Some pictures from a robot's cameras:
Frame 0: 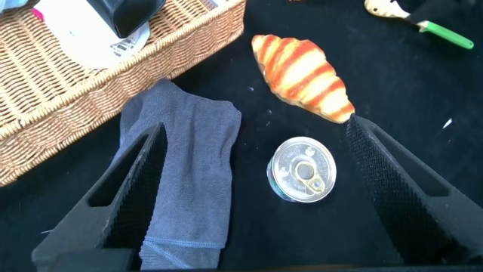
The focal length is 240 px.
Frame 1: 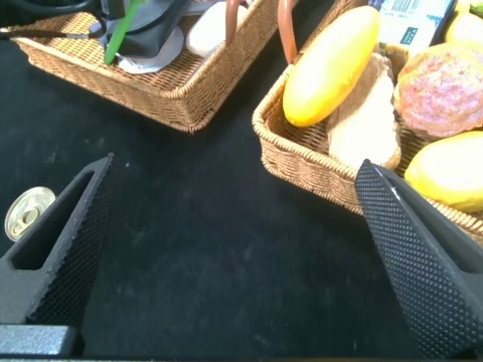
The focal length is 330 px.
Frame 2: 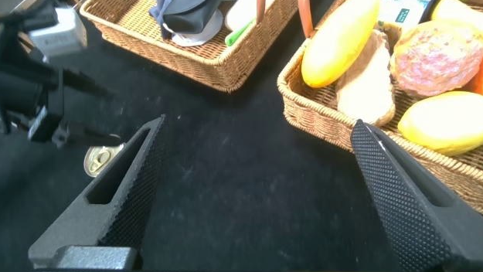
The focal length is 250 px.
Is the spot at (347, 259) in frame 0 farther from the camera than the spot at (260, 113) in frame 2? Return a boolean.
False
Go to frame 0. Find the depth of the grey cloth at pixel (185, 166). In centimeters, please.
24.9 cm
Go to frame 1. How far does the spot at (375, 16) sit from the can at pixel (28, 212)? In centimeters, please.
40.3 cm
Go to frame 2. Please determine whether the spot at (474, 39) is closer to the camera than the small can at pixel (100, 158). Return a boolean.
True
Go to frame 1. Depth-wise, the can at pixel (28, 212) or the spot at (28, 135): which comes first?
The can at pixel (28, 212)
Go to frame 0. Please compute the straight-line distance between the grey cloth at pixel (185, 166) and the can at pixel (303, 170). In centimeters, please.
12.0 cm
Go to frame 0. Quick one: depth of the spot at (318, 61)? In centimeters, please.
28.6 cm
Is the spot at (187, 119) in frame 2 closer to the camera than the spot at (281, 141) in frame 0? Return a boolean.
False
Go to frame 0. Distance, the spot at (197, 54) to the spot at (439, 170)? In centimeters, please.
33.1 cm
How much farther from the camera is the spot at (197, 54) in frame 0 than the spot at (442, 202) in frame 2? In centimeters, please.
22.4 cm
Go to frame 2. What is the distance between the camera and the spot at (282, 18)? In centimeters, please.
41.7 cm
